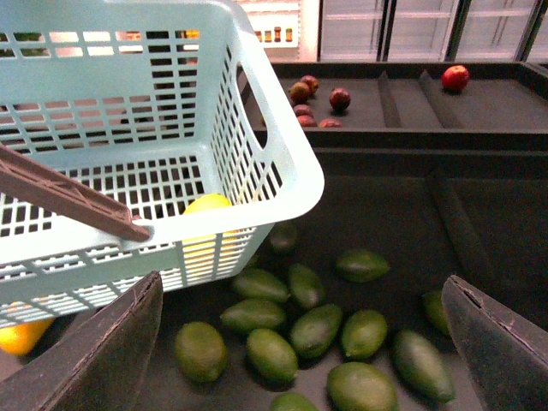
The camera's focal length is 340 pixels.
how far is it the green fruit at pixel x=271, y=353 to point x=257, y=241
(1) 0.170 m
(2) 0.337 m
1
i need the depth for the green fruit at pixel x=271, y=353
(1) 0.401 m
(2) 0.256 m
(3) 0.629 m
1
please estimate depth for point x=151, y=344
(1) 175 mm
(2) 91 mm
2
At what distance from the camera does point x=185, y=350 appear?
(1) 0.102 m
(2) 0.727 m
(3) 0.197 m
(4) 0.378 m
4
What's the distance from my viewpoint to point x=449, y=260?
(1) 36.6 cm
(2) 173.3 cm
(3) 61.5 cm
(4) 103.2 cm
3
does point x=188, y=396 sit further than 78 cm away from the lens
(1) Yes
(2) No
2
